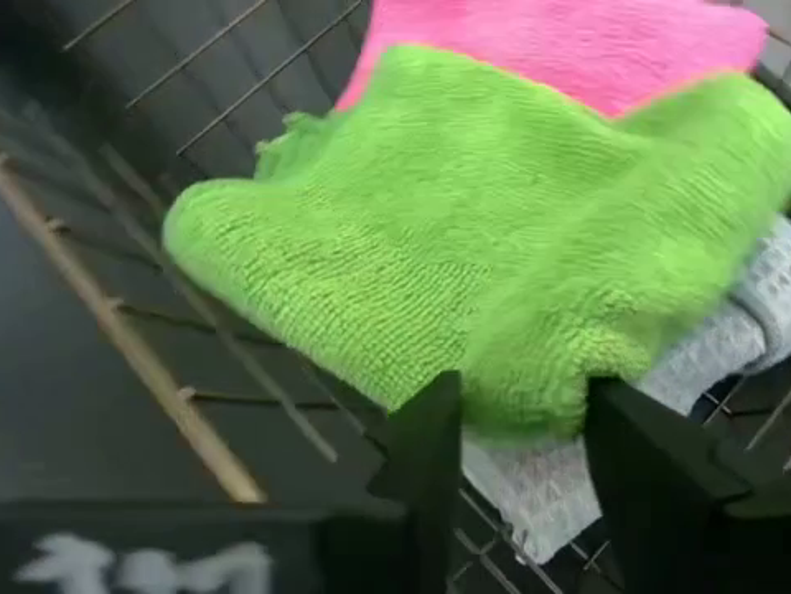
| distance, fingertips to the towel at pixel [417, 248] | 5.1 cm. |
